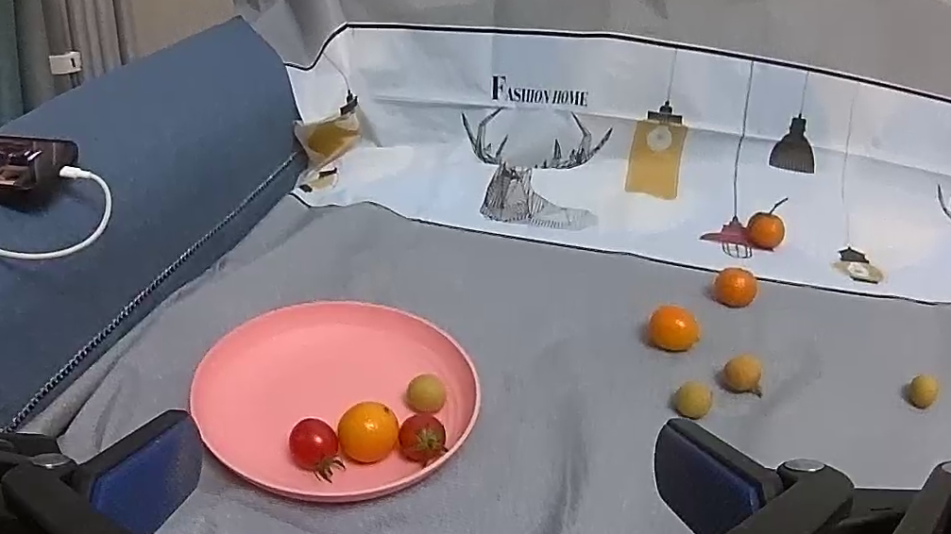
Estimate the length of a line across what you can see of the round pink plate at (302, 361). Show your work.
Real span ≈ 19.8 cm
Opposite edges: (189, 402), (479, 402)
Apparent span = 479 - 189 = 290 px
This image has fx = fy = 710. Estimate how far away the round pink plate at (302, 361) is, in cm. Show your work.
Distance from the camera = focal length · real span / apparent span = 710 · 19.8 / 290 = 48.5 cm
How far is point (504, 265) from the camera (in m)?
0.663
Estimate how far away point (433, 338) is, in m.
0.530
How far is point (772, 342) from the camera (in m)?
0.552
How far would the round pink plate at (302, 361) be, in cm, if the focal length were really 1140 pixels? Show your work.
Distance from the camera = focal length · real span / apparent span = 1140 · 19.8 / 290 = 77.8 cm
